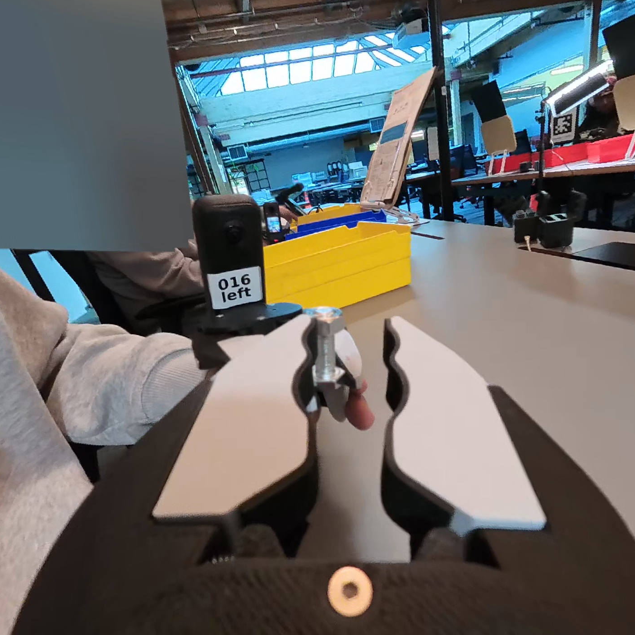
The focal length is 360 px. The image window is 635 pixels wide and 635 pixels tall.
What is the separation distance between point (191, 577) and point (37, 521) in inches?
10.98

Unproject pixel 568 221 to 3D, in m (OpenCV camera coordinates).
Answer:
(0.463, -0.173, 0.639)

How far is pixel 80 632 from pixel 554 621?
2.50 inches

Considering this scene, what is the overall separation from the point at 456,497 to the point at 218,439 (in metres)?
0.05

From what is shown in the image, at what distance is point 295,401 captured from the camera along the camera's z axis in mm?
89

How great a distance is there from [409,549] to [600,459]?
0.14m

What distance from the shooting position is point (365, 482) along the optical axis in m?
0.25

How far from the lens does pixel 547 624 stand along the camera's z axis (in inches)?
1.67

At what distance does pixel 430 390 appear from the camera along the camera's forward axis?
0.296 feet

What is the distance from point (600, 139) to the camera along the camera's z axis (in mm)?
2426

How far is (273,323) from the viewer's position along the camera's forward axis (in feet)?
0.84

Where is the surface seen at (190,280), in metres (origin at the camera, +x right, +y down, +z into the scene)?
(-0.358, -0.096, 1.089)

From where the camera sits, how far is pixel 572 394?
281 millimetres

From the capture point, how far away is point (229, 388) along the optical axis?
0.09 meters

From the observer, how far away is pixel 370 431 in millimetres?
303

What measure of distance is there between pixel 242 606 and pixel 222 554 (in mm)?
18

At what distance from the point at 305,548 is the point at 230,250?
0.20 m

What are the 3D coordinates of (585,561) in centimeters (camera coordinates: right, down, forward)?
(4.3, 3.9, 5.2)
